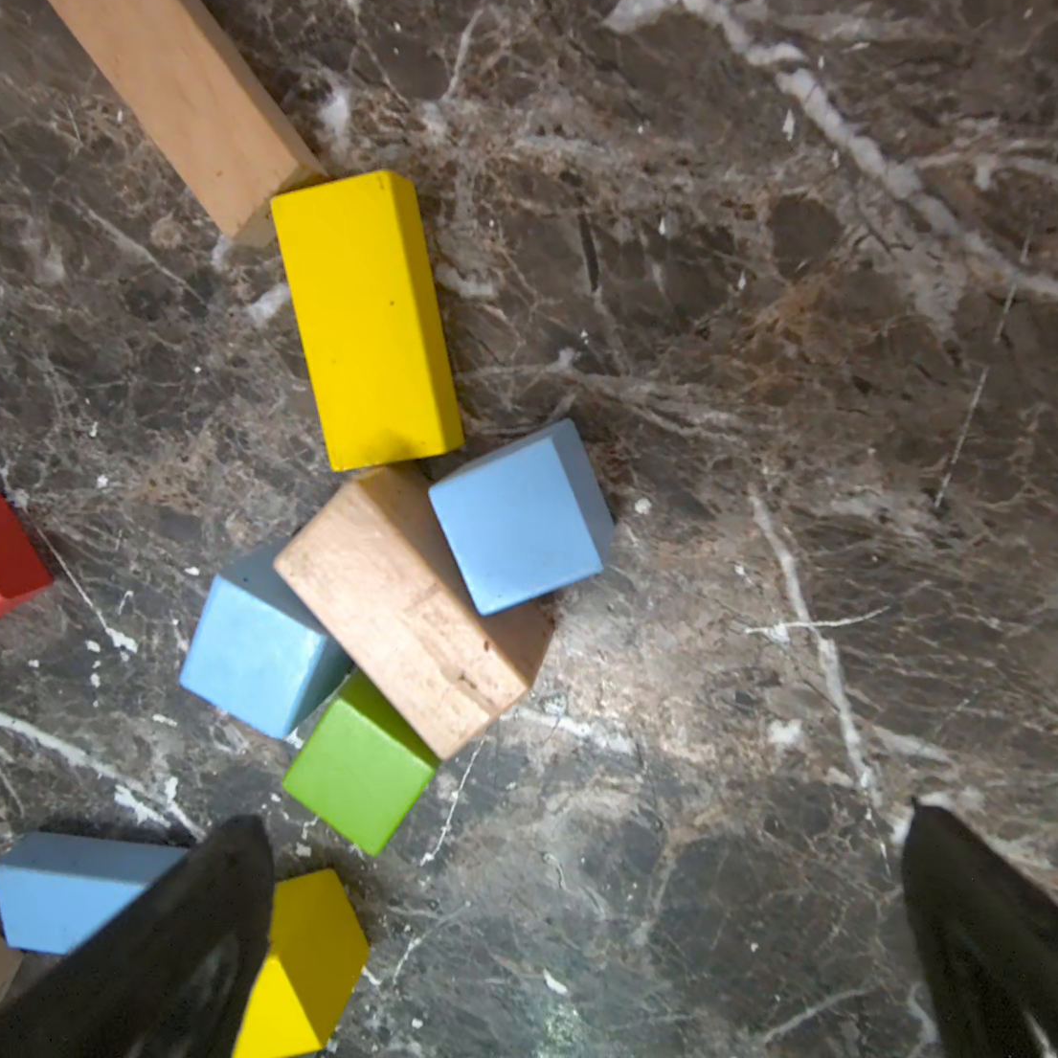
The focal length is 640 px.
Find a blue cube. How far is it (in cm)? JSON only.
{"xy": [266, 664], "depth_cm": 15.2}
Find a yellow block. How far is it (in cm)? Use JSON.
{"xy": [349, 226], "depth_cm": 14.5}
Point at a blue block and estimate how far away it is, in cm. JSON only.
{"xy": [522, 509], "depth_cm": 13.6}
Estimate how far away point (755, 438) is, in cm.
15.7
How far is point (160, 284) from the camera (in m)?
0.169
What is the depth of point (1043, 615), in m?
0.156
